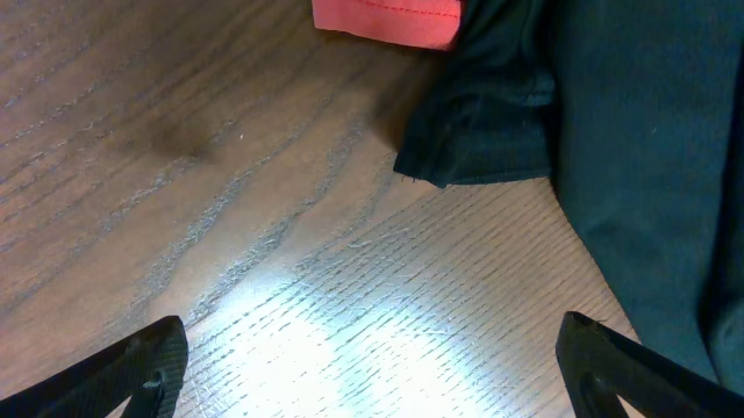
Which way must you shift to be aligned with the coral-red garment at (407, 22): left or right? Right
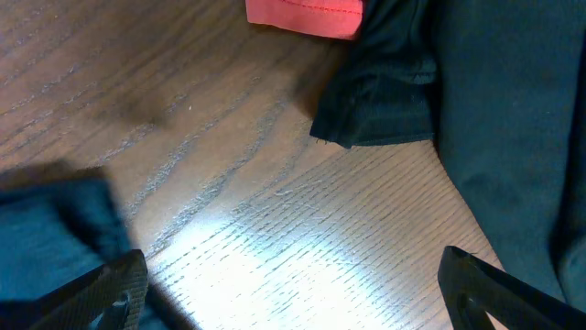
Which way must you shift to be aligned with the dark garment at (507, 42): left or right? Right
